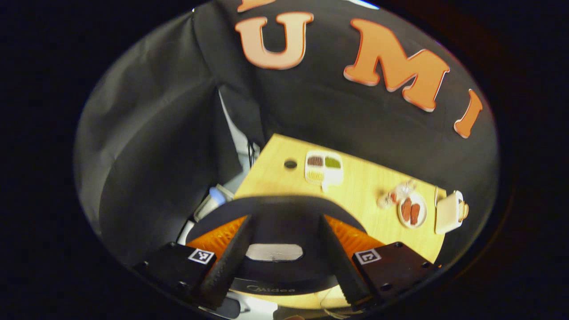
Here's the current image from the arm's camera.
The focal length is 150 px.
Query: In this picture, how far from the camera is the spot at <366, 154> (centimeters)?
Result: 62.0 cm.
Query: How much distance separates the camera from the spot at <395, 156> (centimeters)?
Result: I'd say 53.0 cm.
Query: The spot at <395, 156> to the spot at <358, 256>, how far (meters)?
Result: I'd say 0.680 m.
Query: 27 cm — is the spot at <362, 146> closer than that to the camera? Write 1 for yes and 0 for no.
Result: 0
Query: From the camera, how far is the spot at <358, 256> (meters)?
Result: About 0.061 m.
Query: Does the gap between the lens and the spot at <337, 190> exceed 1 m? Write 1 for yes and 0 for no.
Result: 0
